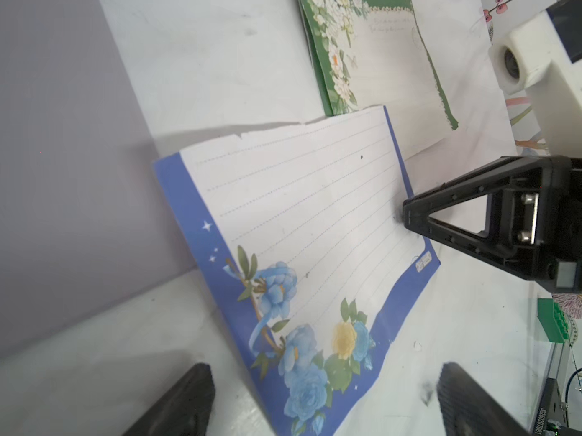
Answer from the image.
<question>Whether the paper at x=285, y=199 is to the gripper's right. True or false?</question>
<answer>False.</answer>
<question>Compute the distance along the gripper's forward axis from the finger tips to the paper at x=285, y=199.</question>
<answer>0.055m.</answer>
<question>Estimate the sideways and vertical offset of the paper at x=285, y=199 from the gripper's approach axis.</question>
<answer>Left by 0.019m, up by 0.039m.</answer>
